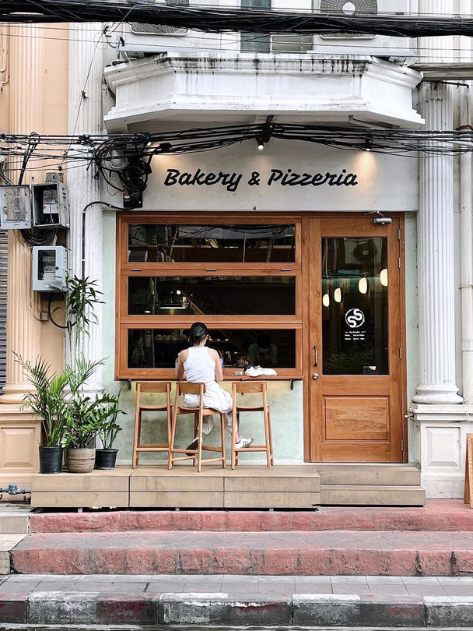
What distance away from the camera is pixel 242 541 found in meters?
7.89

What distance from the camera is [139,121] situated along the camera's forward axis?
9450 millimetres

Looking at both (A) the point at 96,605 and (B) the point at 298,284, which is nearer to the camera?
(A) the point at 96,605

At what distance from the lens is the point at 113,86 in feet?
31.1

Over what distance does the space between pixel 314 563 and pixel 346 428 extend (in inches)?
101

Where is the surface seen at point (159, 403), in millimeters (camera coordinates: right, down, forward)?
(-978, 1116, 9702)

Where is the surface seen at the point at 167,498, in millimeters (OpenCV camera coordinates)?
(-763, 2030, 8500)

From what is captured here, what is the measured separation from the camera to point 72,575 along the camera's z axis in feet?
24.9

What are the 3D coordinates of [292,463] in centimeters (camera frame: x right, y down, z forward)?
(71, 186, 969)

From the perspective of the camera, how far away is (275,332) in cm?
984

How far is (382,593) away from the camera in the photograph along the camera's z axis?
688 centimetres

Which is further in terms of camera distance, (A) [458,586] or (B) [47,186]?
(B) [47,186]

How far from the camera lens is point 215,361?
9.23 meters

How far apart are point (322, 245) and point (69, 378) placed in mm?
3601

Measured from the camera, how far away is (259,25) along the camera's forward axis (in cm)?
813

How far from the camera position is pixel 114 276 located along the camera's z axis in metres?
9.86

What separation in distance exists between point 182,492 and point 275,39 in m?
5.64

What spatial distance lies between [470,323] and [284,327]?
2313 mm

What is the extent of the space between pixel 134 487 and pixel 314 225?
3.98 meters

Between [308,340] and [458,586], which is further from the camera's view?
[308,340]

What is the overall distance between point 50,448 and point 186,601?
2785mm
